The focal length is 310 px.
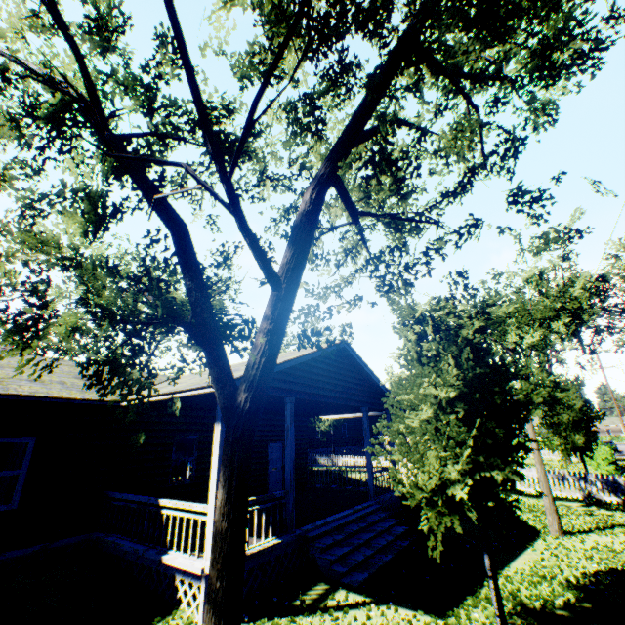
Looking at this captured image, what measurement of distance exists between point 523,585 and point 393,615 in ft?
11.4

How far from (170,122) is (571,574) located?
12.3 metres

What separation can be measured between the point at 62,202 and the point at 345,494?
15060 mm

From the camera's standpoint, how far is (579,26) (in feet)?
8.64

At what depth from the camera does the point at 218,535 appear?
185 centimetres

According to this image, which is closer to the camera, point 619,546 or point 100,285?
point 100,285

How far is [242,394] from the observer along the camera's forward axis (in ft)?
6.81

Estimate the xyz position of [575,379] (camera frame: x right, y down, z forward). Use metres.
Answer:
(15.00, 3.81, 17.81)

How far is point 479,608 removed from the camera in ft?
21.0

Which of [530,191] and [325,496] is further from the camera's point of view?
[325,496]

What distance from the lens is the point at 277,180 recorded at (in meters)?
3.83

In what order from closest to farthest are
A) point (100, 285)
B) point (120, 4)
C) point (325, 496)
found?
point (100, 285)
point (120, 4)
point (325, 496)

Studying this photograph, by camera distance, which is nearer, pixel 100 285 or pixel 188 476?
pixel 100 285

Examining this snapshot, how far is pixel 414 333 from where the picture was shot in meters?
7.38

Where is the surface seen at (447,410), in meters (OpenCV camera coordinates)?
(2.52, 1.83, 5.81)

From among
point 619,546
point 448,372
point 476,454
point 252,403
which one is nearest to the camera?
point 252,403

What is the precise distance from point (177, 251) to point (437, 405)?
5.85m

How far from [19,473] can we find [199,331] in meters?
9.42

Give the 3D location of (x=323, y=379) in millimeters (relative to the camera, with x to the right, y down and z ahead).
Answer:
(394, 2348, 10969)

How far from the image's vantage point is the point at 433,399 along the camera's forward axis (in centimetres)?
596

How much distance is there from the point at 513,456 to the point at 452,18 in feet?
19.2

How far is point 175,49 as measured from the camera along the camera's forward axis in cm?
259

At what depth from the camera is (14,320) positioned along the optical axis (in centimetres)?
278
